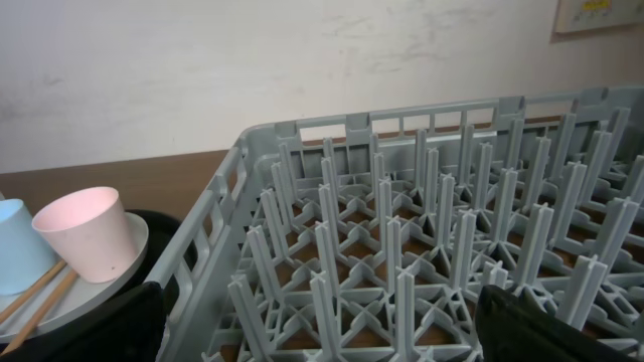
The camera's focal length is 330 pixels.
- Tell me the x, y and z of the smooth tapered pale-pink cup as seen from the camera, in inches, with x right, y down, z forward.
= -8.6, 1.9, 11.8
